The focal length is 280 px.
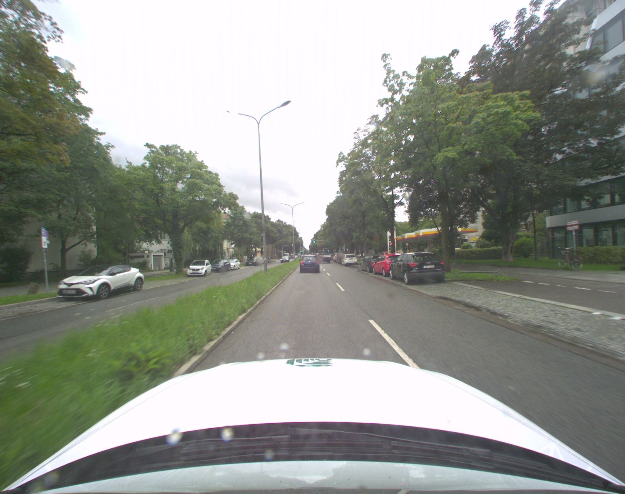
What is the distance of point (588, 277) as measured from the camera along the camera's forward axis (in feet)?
36.3

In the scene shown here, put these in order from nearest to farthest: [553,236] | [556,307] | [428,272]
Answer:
[556,307]
[428,272]
[553,236]

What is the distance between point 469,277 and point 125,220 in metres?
28.9

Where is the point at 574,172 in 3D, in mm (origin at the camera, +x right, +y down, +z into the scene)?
(16326, -4584, 17911)

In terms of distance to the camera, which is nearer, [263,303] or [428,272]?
[263,303]

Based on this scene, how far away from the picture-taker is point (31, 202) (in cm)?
1939

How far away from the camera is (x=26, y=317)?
853cm

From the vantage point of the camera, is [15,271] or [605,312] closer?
[605,312]

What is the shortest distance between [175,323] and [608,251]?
26.5m

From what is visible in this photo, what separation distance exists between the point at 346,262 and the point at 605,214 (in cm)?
2404

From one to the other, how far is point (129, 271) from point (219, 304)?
1213cm

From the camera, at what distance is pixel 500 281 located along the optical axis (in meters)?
12.0

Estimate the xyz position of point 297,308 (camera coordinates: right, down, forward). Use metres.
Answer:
(-0.43, 1.72, 7.74)

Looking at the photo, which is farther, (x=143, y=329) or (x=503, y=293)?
(x=503, y=293)

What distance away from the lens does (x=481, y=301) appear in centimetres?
864

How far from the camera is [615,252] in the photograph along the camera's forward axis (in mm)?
19044

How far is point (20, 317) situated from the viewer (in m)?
8.65

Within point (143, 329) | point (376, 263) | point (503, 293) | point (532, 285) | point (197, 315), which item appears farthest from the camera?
point (376, 263)

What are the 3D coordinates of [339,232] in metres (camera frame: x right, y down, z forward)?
(4.29, -2.32, 45.20)

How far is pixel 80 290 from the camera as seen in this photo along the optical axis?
38.7 ft

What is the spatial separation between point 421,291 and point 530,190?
54.6 feet

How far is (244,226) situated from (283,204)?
9.71 m

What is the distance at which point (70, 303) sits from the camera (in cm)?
1133
